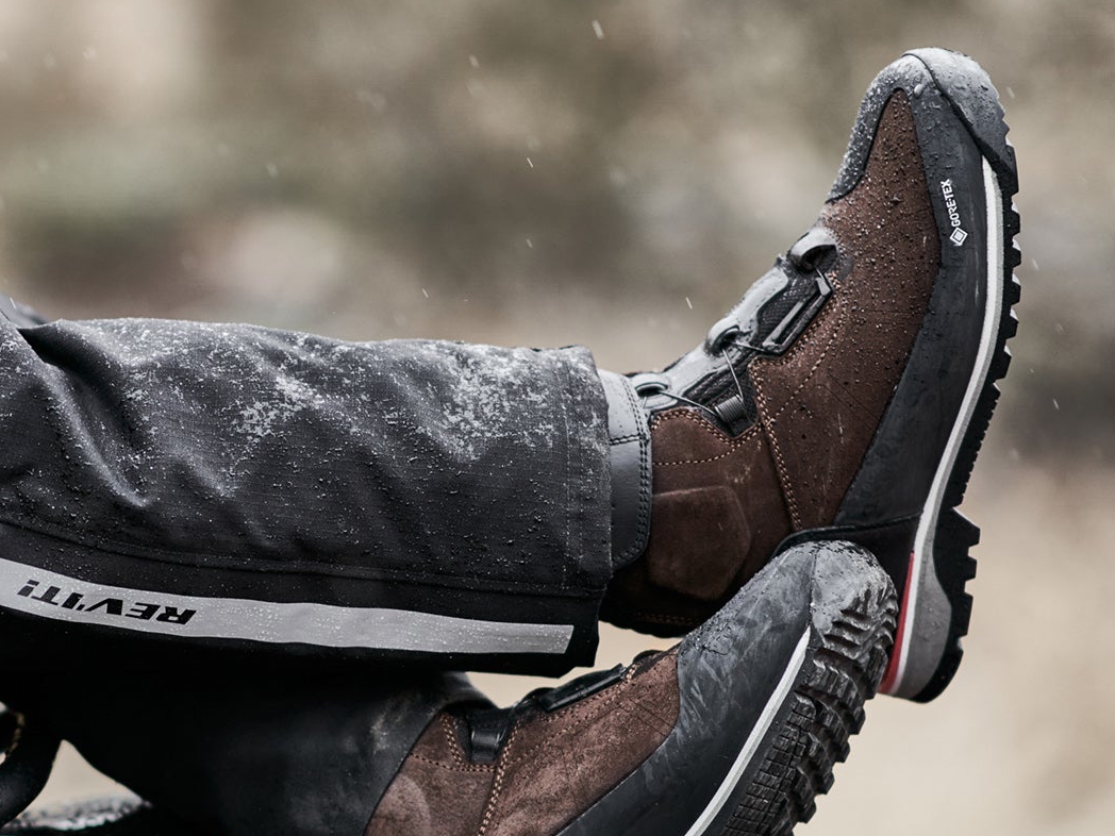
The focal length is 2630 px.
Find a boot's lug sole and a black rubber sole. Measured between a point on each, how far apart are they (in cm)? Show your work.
Boot's lug sole: at (994, 330), depth ≈ 125.9 cm
Black rubber sole: at (976, 430), depth ≈ 127.1 cm
Difference in the image plane ≈ 4.7 cm
Depth difference = 127.1 - 125.9 = 1.2 cm
Total distance = sqrt(difference in the image plane^2 + depth difference^2) = sqrt(4.7^2 + 1.2^2) = 4.9 cm
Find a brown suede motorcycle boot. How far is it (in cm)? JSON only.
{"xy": [847, 382], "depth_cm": 125.7}
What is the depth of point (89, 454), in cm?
117.2
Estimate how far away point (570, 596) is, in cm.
122.3
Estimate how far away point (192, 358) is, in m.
1.21
